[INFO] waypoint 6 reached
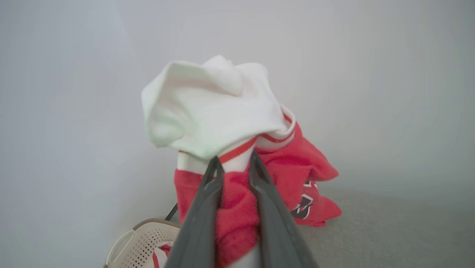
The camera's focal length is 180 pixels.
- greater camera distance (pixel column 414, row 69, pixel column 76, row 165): Pixel column 76, row 165.
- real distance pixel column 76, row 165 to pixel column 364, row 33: 0.723 meters.
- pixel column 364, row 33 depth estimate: 0.311 meters.
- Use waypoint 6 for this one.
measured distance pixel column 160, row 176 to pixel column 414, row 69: 0.811 meters.
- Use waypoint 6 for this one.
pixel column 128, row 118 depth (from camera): 0.578 meters.
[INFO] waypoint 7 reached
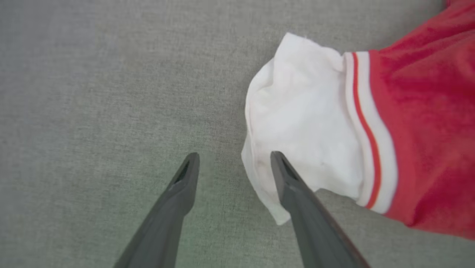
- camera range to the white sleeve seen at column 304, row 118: 0.117 meters.
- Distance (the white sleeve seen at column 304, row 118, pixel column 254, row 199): 0.062 meters.
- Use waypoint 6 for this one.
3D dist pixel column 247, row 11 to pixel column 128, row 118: 0.471 meters.
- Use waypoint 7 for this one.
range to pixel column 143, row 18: 0.149 meters.
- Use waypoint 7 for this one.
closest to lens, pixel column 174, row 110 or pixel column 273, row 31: Pixel column 174, row 110.
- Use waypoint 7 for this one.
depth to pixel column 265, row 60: 0.142 meters.
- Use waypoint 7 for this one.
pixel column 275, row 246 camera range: 0.119 meters.
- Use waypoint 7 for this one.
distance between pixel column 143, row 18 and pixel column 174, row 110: 0.089 meters.
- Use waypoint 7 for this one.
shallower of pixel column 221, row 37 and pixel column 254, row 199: Pixel column 254, row 199.
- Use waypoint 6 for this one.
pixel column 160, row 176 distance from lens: 0.734 meters.
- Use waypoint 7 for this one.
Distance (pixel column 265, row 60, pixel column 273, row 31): 0.030 meters.
